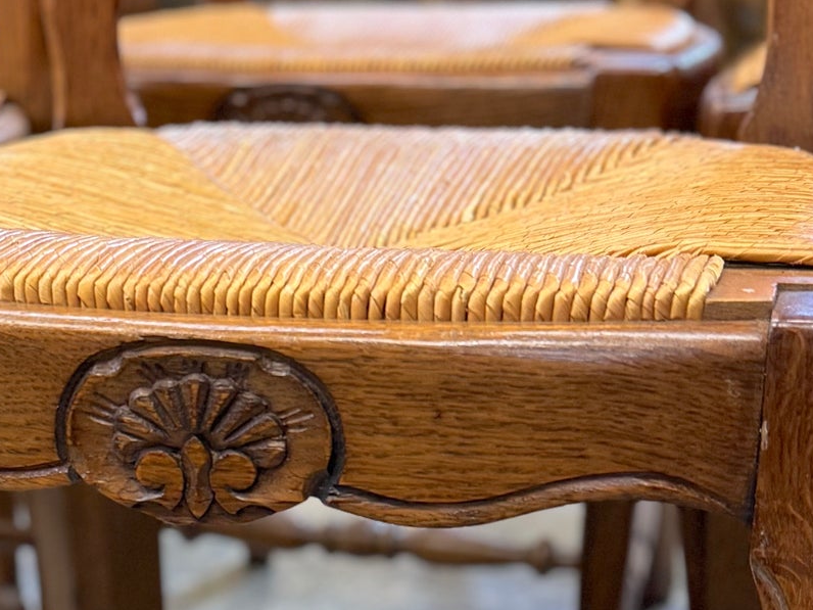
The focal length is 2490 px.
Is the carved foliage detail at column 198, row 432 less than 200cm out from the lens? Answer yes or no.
yes
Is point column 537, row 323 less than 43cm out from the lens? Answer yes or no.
no
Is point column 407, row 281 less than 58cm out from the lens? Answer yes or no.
no
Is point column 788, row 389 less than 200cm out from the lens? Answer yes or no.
yes
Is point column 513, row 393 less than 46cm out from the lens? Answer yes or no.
no
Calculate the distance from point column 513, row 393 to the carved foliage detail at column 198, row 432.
0.114m
